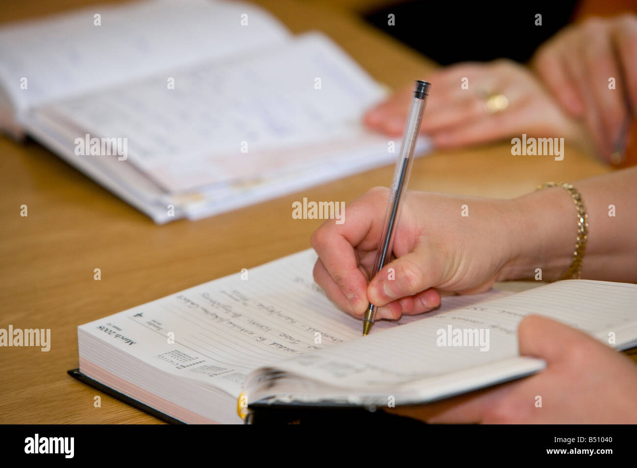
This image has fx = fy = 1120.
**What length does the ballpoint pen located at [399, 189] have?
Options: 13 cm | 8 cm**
13 cm

